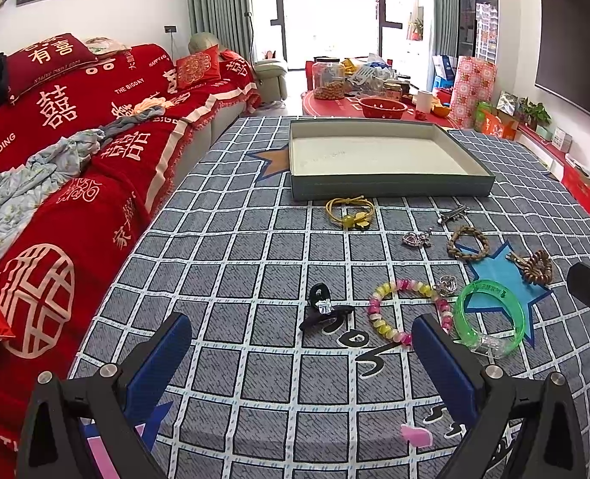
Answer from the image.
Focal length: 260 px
Looking through the camera, the spot at (390,163) is about 37.0cm away.
Measured from the camera, the spot at (365,389) is 15.3cm away.
The 3D distance between the spot at (215,363) and the spot at (365,389) comes to 10.9cm.
